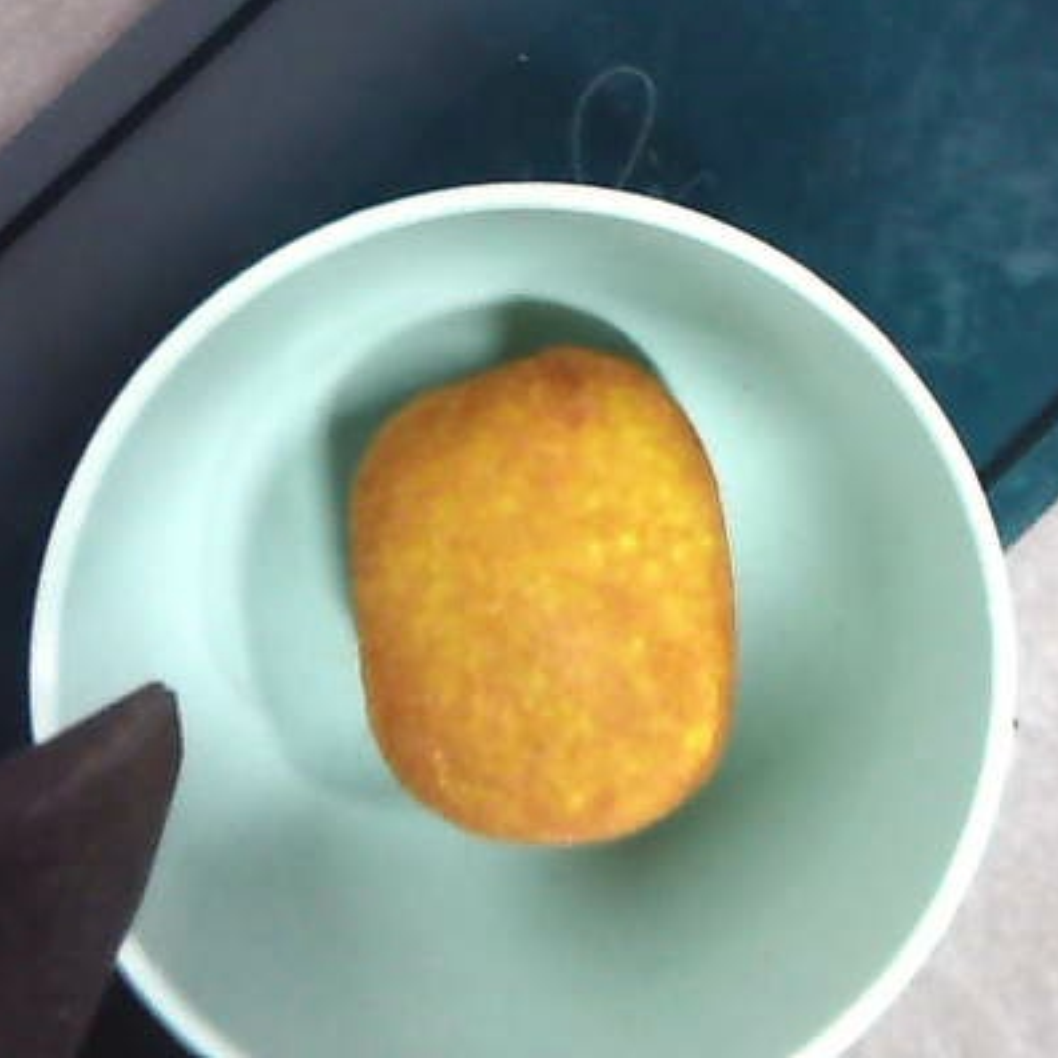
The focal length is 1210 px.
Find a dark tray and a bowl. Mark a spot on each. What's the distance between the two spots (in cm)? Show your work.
Dark tray: pixel (915, 28), depth ≈ 21.3 cm
Bowl: pixel (321, 917), depth ≈ 17.7 cm
Offset in the image plane ≈ 17.0 cm
Depth offset = 21.3 − 17.7 = 3.6 cm
Total distance = √(offset in the image plane² + depth offset²) = √(17.0² + 3.6²) = 17.4 cm
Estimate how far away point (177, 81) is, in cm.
20.6
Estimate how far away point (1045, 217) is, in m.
0.21
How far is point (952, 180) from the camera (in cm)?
21.3
